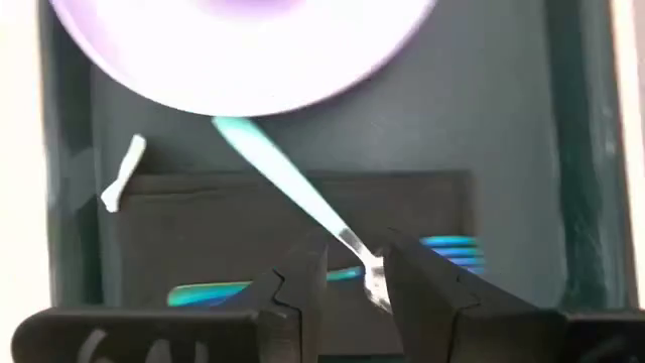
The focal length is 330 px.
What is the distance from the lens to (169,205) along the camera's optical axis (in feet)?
0.716

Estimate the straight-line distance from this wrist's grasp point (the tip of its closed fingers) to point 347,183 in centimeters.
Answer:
10.9

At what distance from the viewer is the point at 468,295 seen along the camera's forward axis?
0.202 ft

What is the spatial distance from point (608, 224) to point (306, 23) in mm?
225

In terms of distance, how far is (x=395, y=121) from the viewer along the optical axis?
220 millimetres

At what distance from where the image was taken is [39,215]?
0.232 m

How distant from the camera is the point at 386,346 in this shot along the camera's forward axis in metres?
0.206

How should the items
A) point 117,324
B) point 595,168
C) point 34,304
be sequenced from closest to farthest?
point 117,324, point 595,168, point 34,304

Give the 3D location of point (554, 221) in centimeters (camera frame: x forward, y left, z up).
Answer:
(21.2, -15.1, -2.5)

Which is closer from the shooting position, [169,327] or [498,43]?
[169,327]

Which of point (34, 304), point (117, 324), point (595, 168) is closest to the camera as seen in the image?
point (117, 324)

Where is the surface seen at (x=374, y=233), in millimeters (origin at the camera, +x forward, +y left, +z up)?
(209, -32, -32)

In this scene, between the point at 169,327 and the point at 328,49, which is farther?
the point at 328,49

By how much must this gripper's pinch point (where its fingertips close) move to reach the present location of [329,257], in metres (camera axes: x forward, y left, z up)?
(0.101, 0.007, -0.029)

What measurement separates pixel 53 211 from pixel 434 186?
24.9 cm

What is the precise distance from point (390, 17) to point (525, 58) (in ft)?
0.325

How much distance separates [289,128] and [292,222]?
0.063 meters

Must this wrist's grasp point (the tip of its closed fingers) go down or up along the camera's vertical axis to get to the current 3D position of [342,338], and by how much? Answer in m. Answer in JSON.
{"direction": "down", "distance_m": 0.080}

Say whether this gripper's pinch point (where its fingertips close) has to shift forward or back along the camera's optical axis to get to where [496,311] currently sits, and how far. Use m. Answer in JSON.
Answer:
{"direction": "back", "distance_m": 0.054}

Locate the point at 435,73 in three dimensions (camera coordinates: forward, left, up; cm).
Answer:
(22.0, -7.6, 7.4)

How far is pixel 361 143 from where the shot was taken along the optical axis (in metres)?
0.220

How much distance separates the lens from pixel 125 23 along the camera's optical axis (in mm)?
218

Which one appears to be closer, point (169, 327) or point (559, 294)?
point (169, 327)

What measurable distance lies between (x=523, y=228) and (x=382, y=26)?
6.18 inches

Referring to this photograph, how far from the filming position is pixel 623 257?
0.193 m

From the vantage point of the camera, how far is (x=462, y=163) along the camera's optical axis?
216 mm

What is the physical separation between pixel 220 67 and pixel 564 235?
252 millimetres
